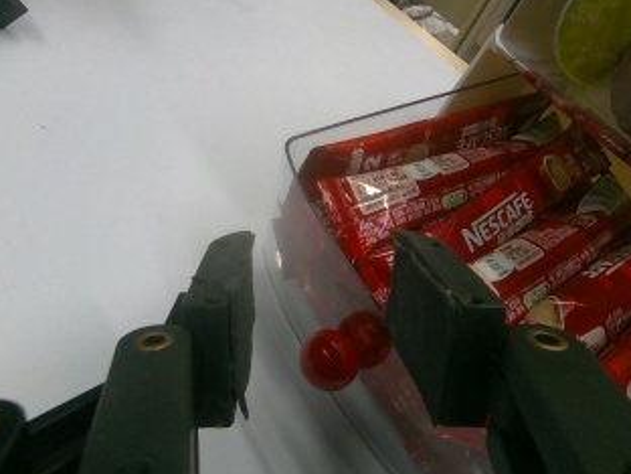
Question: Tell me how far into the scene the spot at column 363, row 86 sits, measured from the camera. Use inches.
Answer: Approx. 13.3 in

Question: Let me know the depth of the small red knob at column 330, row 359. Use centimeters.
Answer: Approx. 10.7 cm

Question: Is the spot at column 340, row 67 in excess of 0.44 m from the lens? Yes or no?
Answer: No

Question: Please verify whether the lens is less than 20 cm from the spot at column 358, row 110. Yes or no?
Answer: No

